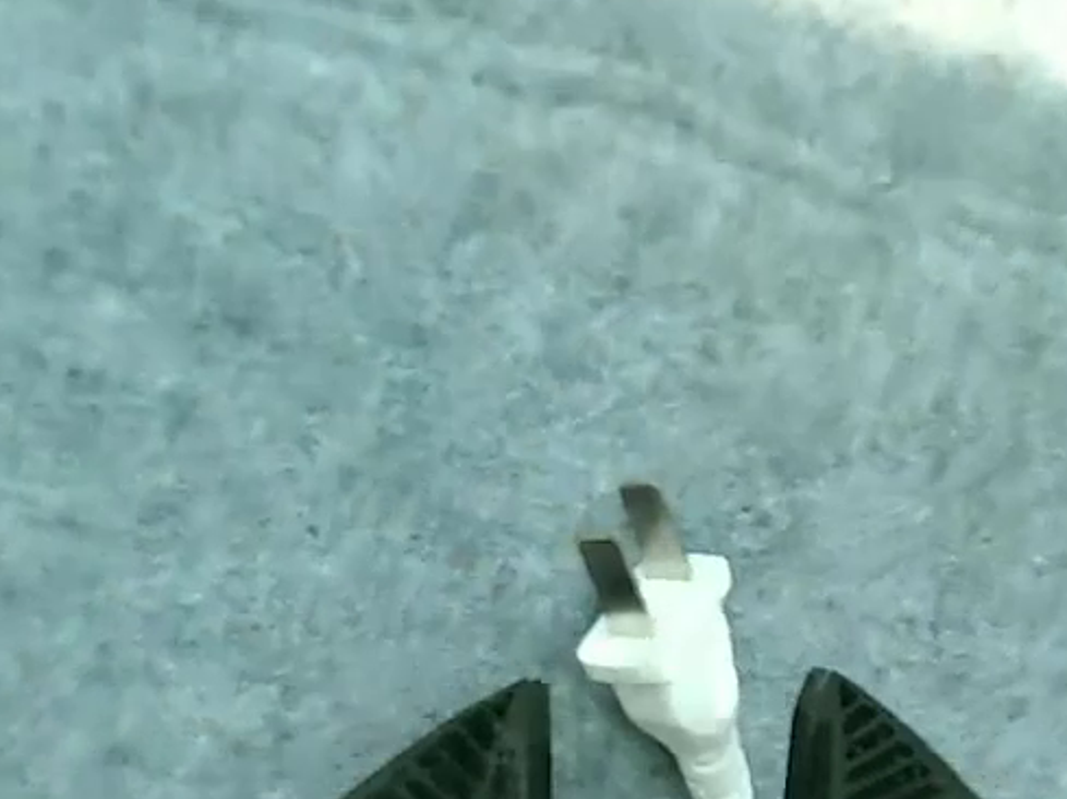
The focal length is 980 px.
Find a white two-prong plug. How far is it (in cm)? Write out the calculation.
Position in the image: (657, 645)
Opposite edges: (586, 668), (732, 653)
Apparent span = sqrt((732 - 586)^2 + (668 - 653)^2) = 147 px
True span ≈ 2.2 cm
Depth = focal length * true span / apparent span = 980 * 2.2 / 147 = 14.7 cm
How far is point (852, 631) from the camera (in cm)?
15.8
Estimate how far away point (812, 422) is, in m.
0.149
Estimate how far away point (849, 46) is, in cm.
13.8
